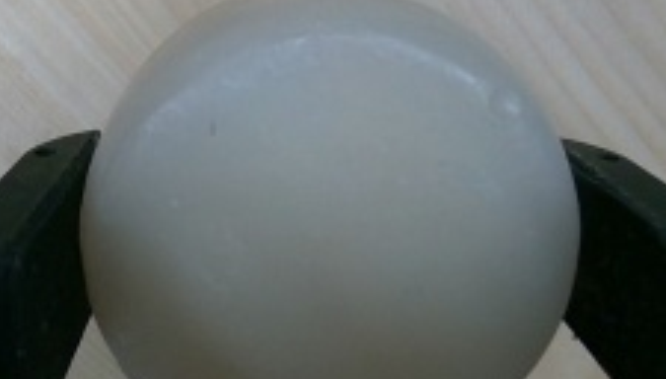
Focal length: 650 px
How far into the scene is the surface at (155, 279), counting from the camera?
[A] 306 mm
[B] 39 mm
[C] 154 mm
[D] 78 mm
D
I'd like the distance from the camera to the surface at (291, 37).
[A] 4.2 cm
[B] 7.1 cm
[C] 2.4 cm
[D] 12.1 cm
B
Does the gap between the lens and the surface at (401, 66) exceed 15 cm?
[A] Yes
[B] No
B
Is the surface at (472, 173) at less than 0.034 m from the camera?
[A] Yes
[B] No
B
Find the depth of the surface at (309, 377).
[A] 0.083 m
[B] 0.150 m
A
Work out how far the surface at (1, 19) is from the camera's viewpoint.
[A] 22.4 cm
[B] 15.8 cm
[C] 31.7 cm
B
